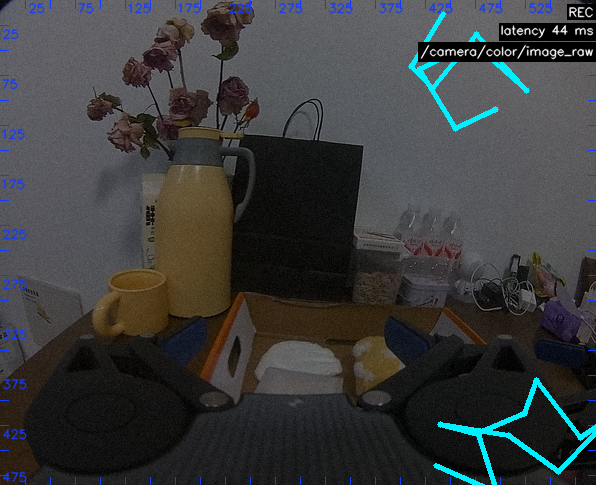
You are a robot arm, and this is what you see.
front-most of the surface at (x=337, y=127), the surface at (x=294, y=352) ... The surface at (x=294, y=352)
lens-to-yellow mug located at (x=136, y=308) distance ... 34.3 centimeters
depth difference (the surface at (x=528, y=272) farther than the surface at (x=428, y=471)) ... 59.4 centimeters
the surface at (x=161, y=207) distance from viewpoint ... 40.4 centimeters
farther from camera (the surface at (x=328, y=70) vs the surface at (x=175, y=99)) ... The surface at (x=328, y=70)
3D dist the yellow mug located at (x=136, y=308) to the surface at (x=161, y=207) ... 16.3 centimeters
